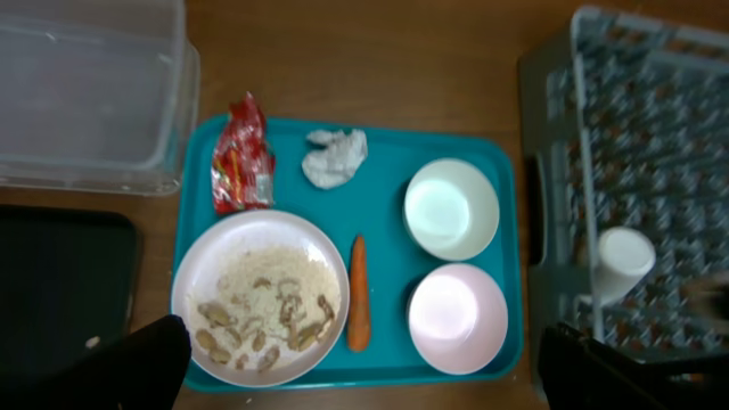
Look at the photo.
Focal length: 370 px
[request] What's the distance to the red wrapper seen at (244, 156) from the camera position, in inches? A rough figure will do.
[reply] It's roughly 16 in from the lens.
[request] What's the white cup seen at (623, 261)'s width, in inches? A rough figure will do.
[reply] About 2 in, judging by the image.
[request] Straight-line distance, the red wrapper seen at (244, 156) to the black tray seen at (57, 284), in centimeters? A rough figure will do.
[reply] They're about 23 cm apart.
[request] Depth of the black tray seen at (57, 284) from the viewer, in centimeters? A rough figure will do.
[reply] 37 cm from the camera.
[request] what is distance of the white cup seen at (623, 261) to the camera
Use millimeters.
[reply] It's 396 mm away.
